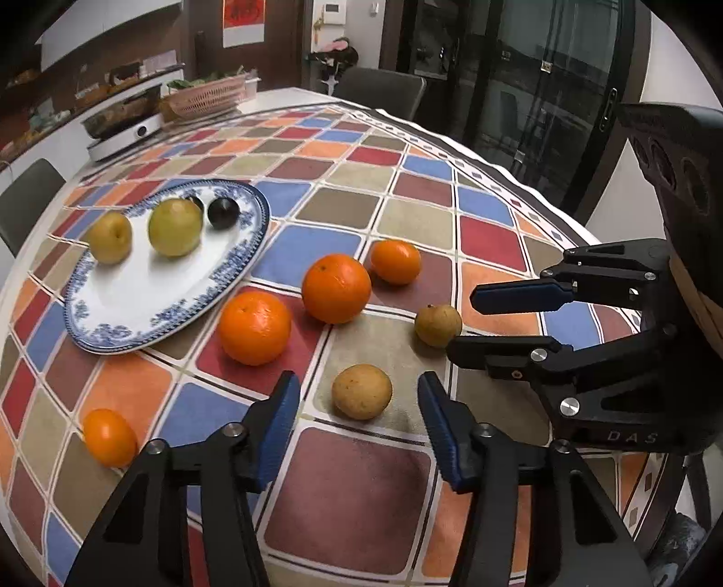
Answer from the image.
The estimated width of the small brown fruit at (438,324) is 2.7 centimeters.
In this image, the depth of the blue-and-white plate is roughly 15.6 centimeters.
